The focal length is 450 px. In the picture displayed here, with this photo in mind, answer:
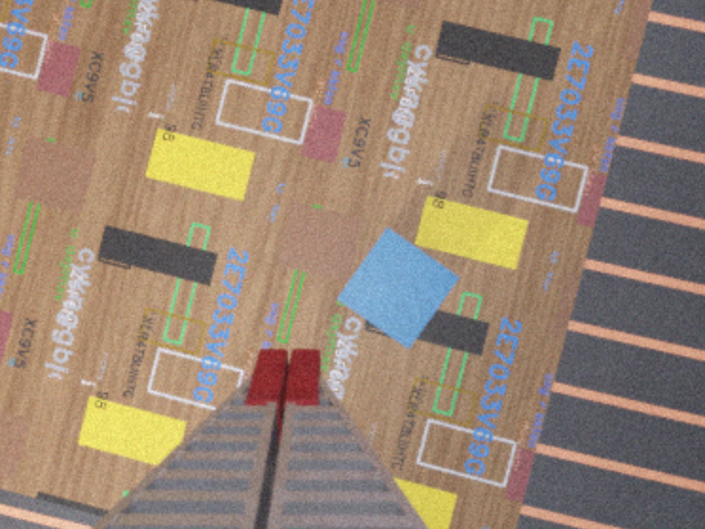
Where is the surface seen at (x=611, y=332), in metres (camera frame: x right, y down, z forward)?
(0.137, 0.037, 0.247)

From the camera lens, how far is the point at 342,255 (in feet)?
0.804

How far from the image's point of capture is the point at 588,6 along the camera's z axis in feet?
0.850

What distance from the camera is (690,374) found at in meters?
0.247

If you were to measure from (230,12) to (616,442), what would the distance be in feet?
1.025

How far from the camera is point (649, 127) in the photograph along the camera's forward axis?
0.840 ft

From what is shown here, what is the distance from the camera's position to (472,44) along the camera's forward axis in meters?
0.256

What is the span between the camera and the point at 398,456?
0.238 m

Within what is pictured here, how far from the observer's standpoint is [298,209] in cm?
24.6

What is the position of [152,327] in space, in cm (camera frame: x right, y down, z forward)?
(-11.0, 3.5, 23.9)

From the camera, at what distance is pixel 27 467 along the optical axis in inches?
9.09

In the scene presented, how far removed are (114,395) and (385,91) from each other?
22.2cm

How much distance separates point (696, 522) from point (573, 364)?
10.5 centimetres

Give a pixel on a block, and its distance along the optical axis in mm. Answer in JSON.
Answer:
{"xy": [398, 289], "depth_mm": 205}
